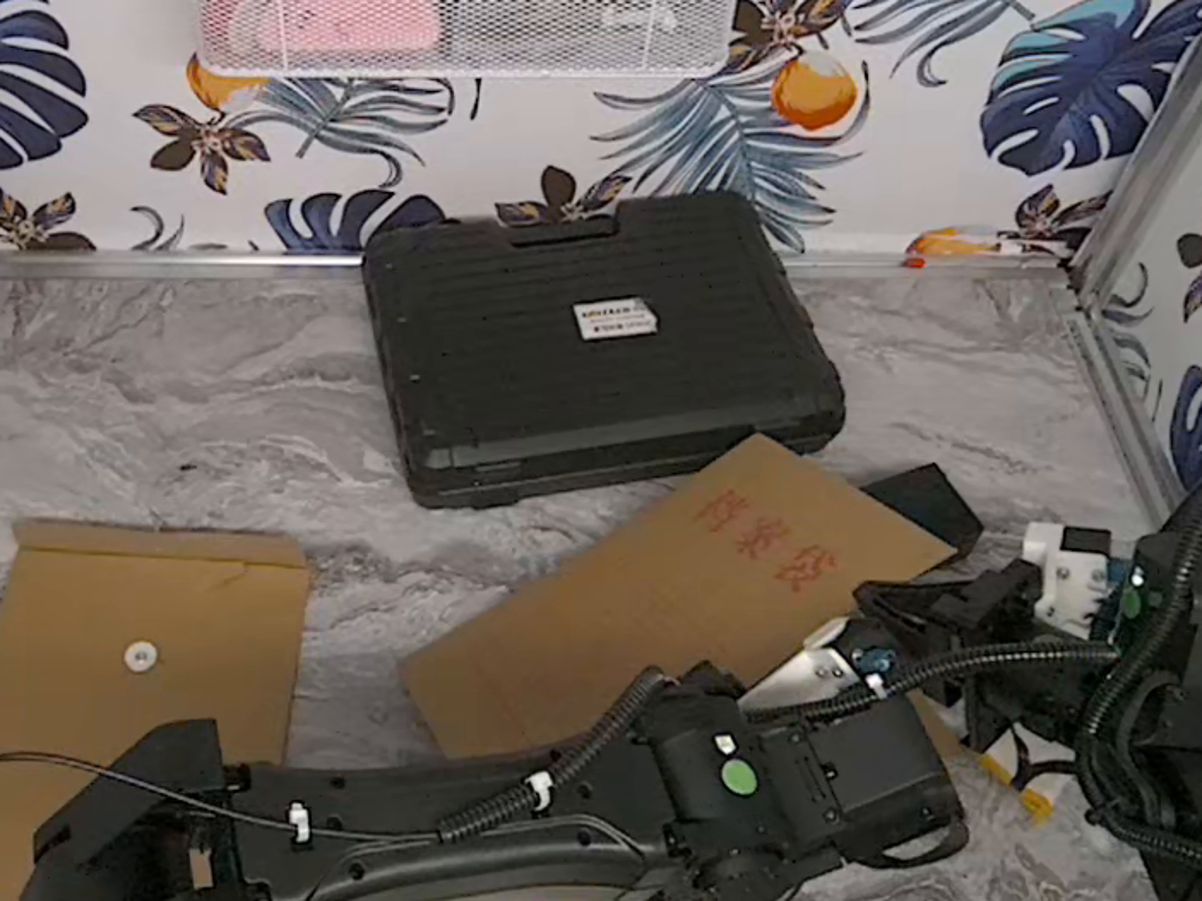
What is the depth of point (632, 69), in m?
0.937
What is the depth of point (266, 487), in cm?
108.1
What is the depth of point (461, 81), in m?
1.122
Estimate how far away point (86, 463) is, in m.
1.097
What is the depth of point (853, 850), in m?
0.581
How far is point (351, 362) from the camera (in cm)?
116.7
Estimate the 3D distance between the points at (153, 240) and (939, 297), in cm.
76.9
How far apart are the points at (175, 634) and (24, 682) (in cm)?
11.6
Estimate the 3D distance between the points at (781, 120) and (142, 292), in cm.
61.5
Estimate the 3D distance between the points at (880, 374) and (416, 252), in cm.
43.6
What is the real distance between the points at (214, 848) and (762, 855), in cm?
22.7
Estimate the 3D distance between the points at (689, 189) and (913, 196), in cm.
21.9
